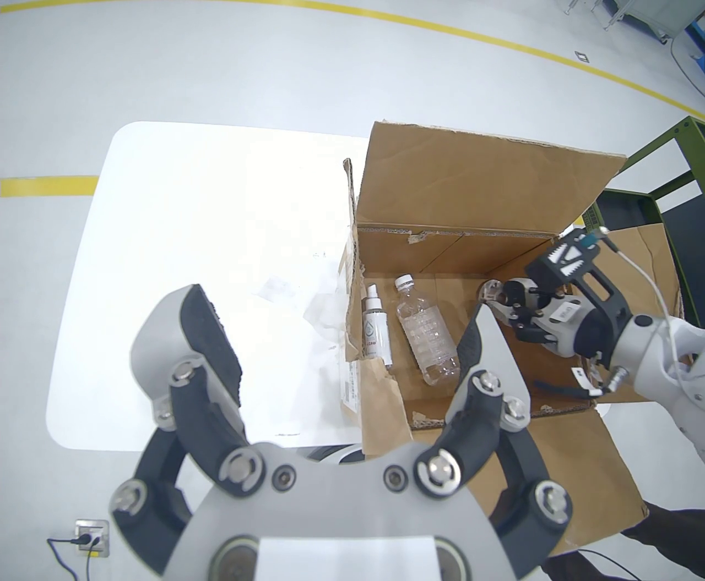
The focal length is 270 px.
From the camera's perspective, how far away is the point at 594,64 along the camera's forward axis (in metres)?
1.888

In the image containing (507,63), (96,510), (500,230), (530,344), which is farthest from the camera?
(507,63)

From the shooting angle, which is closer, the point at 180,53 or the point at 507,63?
the point at 180,53

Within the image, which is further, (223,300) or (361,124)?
(361,124)

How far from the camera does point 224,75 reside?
4.279 ft

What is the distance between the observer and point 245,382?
1.343ft

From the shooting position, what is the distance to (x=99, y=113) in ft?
3.745

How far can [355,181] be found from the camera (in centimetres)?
53.0

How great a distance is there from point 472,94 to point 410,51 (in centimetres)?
47.4

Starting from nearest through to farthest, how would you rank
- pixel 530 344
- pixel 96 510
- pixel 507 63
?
pixel 530 344 < pixel 96 510 < pixel 507 63

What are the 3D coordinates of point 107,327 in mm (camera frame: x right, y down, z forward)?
(-376, 55, 398)

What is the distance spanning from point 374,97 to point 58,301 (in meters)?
1.740

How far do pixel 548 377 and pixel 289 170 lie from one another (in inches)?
22.31

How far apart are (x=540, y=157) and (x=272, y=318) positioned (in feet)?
1.358

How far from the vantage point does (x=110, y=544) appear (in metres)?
0.748

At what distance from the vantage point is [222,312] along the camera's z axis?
1.415 ft

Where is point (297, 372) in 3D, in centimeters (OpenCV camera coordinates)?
(-7.6, 12.9, 42.4)

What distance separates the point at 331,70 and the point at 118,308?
5.392 ft

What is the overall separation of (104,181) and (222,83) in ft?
3.983

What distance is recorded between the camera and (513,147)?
0.822 feet

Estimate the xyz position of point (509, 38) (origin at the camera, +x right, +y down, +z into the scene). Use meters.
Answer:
(1.218, -1.871, 1.756)

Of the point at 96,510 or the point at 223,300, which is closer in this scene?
the point at 223,300

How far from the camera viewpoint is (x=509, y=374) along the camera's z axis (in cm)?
8.9
